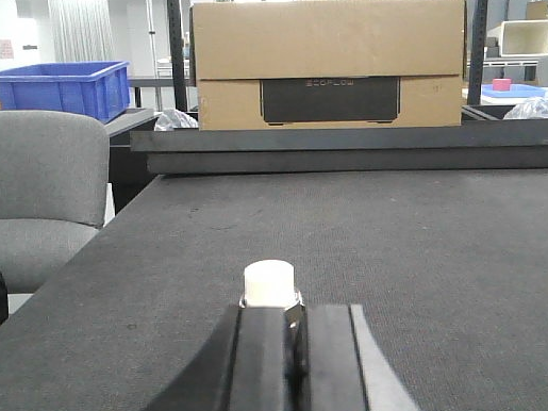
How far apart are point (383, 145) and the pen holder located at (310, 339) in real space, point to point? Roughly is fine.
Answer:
no pen holder in this image
Locate the grey chair with one point.
Answer:
(35, 186)
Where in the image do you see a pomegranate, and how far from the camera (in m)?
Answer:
pomegranate not visible
Could you work out the distance between the large cardboard box located at (326, 61) and point (187, 160)? Roughly is fine.
Answer:
0.29 m
